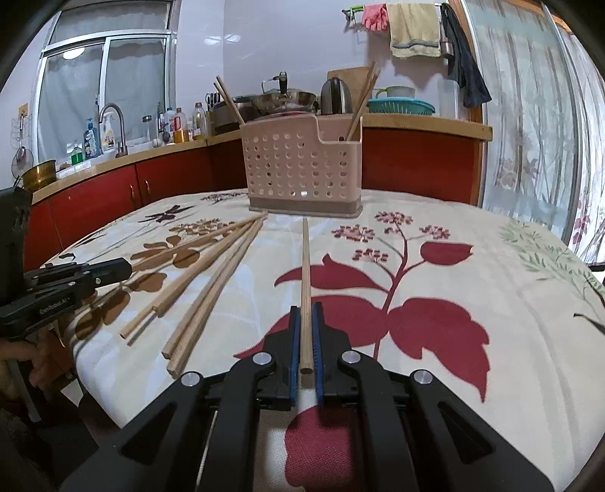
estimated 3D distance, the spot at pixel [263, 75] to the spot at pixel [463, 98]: 48.5 inches
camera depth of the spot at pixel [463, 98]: 25.6 inches
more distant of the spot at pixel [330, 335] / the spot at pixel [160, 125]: the spot at pixel [160, 125]
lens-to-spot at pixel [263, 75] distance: 47.3 inches
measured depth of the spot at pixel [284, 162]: 12.1 inches
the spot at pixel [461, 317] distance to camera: 5.1 inches
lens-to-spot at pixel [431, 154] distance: 19.5 inches
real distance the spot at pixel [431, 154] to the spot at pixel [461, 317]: 20.6 inches
